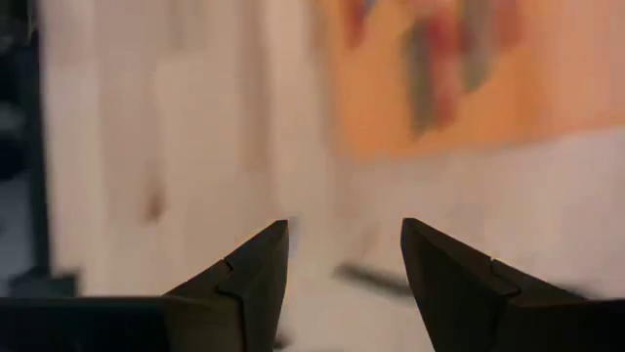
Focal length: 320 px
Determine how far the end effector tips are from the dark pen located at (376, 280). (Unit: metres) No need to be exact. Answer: About 0.17 m.
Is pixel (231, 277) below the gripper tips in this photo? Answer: Yes.
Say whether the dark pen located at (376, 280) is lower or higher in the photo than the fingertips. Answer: Lower.
